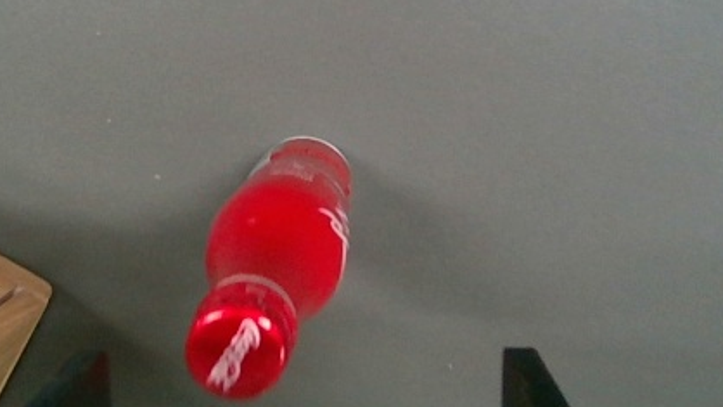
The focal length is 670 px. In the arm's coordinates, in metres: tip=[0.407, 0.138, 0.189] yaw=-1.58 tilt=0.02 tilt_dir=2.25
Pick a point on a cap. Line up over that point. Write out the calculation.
Cap: pixel (239, 347)
Going straight down, the gripper lands at: (314, 265)
Offset right in the image ≈ -0.017 m
Offset up in the image ≈ -0.004 m
Image right, in the arm's axes = (cos(yaw), sin(yaw)) = (cos(-1.58), sin(-1.58)) = (-0.009, -1.000)
Image up, in the arm's axes = (-sin(yaw), cos(yaw)) = (1.000, -0.009)
Move = offset right * image right + offset up * image up = -0.017 * (-0.009, -1.000) + (-0.004) * (1.000, -0.009) = (-0.004, 0.017) m
Goal = tip + move = (0.407, 0.138) + (-0.004, 0.017) = (0.403, 0.155) m
Length of the move = sqrt((-0.004)^2 + 0.017^2) = 0.017 m
Lined up already (within 0.02 m)? 0.017 < 0.02, so yes
